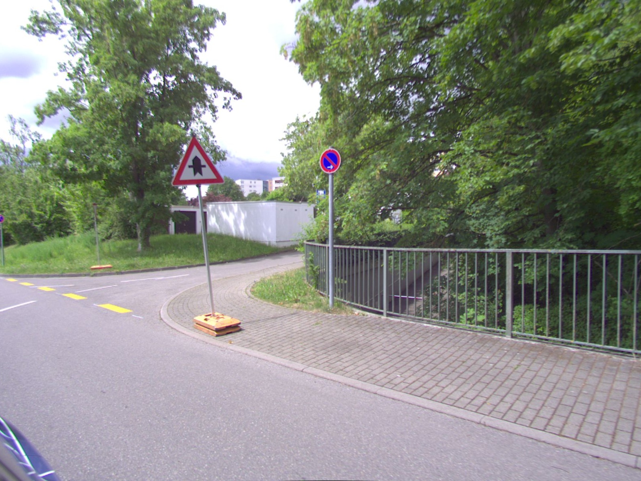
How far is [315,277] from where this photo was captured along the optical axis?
9.25m

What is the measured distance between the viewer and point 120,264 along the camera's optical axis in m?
18.6

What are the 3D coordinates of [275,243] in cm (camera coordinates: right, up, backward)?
(-281, -21, -2539)

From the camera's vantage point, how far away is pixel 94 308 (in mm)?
8752

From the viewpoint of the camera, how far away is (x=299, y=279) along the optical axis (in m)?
10.2

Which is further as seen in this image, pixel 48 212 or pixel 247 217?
pixel 48 212

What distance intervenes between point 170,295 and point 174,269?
872cm

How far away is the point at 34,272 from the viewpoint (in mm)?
18189

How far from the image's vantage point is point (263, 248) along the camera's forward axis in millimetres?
24365

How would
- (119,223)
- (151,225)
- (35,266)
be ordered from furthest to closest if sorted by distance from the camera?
(119,223), (151,225), (35,266)

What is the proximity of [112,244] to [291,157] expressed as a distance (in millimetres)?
19980

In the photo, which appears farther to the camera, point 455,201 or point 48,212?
point 48,212

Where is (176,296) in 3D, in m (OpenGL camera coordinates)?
(-3.50, -1.32, -9.87)

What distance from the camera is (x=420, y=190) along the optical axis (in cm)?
1067

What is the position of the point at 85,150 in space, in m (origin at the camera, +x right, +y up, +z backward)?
(-11.42, 4.25, -19.74)

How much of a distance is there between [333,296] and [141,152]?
15.9 meters

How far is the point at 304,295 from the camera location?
834cm

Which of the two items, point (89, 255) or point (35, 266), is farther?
point (89, 255)

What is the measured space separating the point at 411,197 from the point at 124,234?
21.4 metres

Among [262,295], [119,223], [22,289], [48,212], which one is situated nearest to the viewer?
[262,295]

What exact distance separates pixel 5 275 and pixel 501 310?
69.4ft

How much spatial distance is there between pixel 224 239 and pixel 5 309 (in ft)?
54.4

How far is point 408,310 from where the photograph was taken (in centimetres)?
1817
